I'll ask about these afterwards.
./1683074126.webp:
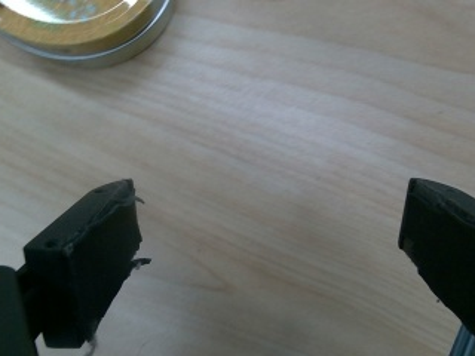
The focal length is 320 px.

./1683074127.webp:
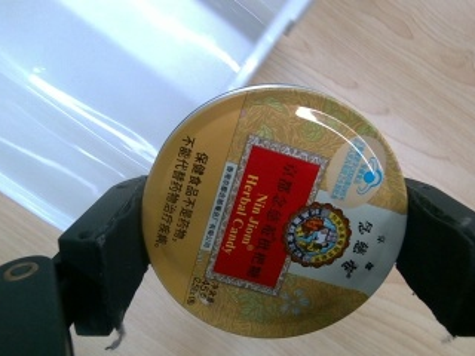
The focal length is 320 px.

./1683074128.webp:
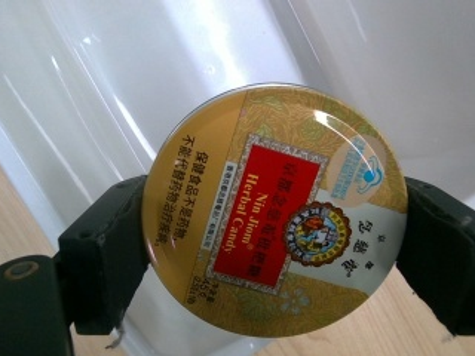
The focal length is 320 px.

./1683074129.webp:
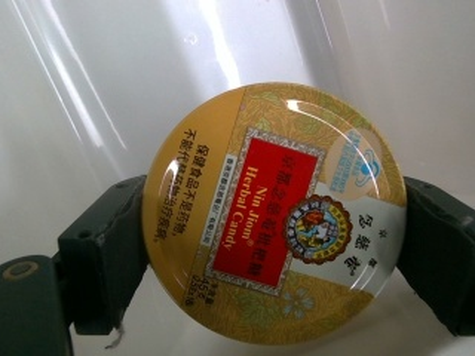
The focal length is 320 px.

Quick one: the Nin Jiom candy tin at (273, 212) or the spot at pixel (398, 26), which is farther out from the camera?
The spot at pixel (398, 26), by depth.
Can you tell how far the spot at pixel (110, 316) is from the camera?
Around 0.071 metres.
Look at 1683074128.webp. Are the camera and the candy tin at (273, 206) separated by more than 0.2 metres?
no
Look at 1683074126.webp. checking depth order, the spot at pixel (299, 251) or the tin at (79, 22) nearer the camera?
That's the tin at (79, 22).
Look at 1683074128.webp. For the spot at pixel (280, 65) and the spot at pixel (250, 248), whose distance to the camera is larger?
I'd go with the spot at pixel (280, 65).
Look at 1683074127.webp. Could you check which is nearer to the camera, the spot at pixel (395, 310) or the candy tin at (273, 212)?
I'd say the candy tin at (273, 212).
